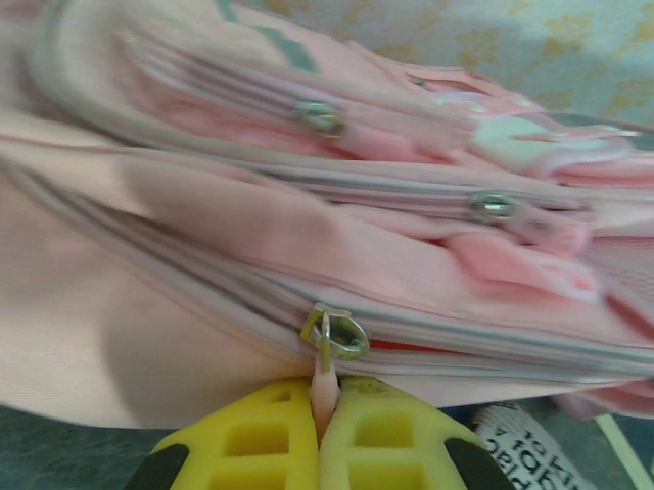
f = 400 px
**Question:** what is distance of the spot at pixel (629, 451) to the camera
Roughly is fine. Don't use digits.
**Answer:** Three hundred seventy-two millimetres.

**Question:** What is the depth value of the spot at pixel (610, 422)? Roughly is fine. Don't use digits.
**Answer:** Three hundred seventy-nine millimetres.

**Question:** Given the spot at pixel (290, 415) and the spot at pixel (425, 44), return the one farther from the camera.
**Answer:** The spot at pixel (425, 44).

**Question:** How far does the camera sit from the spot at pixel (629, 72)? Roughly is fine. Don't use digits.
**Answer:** Four hundred eighty millimetres.

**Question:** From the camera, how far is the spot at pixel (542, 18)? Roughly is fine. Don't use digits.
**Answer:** Four hundred twenty-four millimetres.

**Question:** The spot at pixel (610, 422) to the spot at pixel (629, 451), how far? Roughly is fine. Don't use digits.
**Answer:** Twenty-eight millimetres.

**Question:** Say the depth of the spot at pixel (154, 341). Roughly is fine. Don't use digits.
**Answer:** One hundred ten millimetres.

